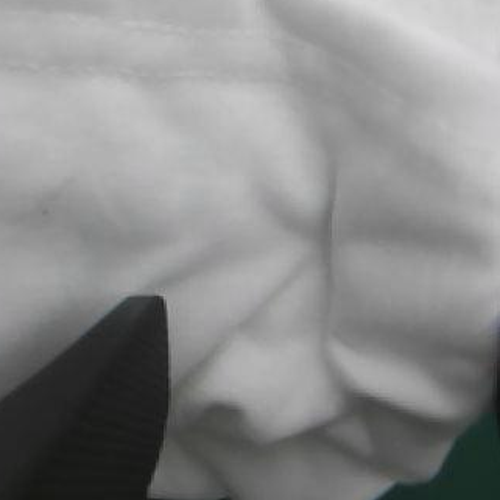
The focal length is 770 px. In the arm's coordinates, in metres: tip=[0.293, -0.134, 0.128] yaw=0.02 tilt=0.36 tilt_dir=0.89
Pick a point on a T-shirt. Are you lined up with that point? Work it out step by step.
T-shirt: at (220, 126)
Going straight down, the gripper lands at: (322, 336)
Error right in the picture ≈ -0.016 m
Error up in the picture ≈ 0.035 m
Picture right, in the arm's axes = (cos(yaw), sin(yaw)) = (cos(0.02), sin(0.02)) = (1.000, 0.020)
Picture up, in the arm's axes = (-sin(yaw), cos(yaw)) = (-0.020, 1.000)
Move = error right × picture right + error up × picture up = -0.016 × (1.000, 0.020) + 0.035 × (-0.020, 1.000) = (-0.017, 0.035) m
Target = tip + move = (0.293, -0.134) + (-0.017, 0.035) = (0.276, -0.099) m
Length of the move = √((-0.017)² + 0.035²) = 0.039 m
Lined up (within 0.02 m)? 0.039 ≥ 0.02, so no
